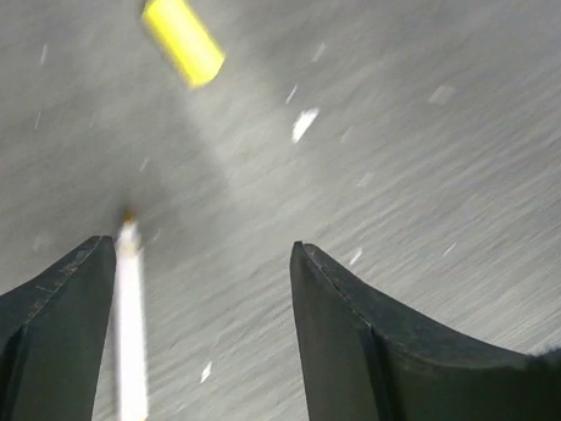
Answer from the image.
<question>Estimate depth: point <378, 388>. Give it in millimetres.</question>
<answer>71 mm or so.</answer>
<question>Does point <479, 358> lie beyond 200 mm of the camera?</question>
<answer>No.</answer>
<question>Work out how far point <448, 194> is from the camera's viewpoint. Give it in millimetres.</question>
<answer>About 244 mm.</answer>
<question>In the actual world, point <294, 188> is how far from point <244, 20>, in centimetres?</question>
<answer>Straight line: 6.6 cm.</answer>
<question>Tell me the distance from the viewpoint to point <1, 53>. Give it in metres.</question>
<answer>It's 0.153 m away.</answer>
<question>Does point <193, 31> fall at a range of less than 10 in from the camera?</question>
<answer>Yes.</answer>
